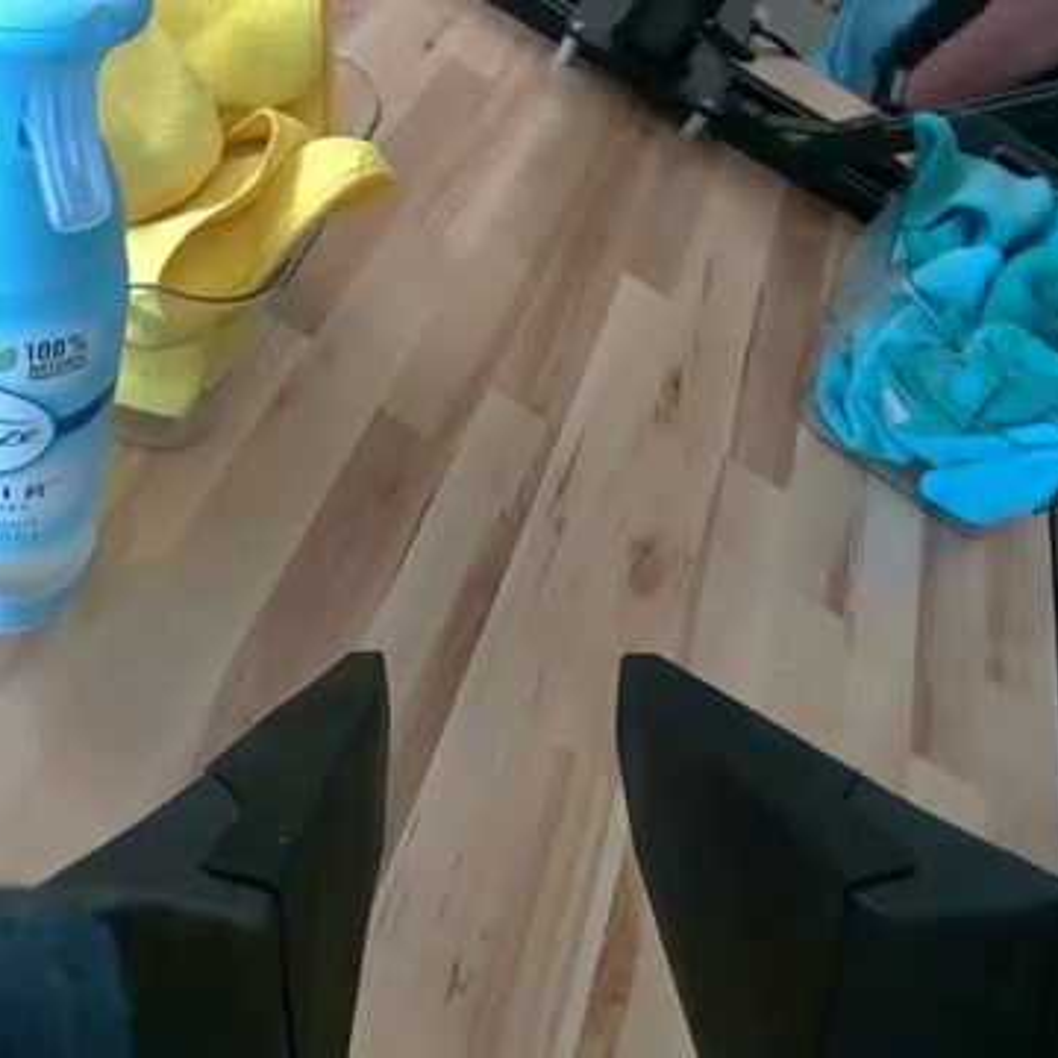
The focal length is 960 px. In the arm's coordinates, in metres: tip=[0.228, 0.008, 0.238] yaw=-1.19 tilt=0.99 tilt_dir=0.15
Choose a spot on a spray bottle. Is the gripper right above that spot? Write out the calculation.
Spray bottle: pixel (10, 324)
Where the gripper would land: (207, 1013)
Error right in the picture ≈ -0.082 m
Error up in the picture ≈ 0.112 m
Picture right, in the arm's axes = (cos(yaw), sin(yaw)) = (cos(-1.19), sin(-1.19)) = (0.372, -0.928)
Picture up, in the arm's axes = (-sin(yaw), cos(yaw)) = (0.928, 0.372)
Move = error right × picture right + error up × picture up = -0.082 × (0.372, -0.928) + 0.112 × (0.928, 0.372) = (0.073, 0.118) m
New position = tip + move = (0.228, 0.008) + (0.073, 0.118) = (0.301, 0.126) m
Distance to move = √(0.073² + 0.118²) = 0.139 m
Lined up (within 0.02 m)? 0.139 ≥ 0.02, so no
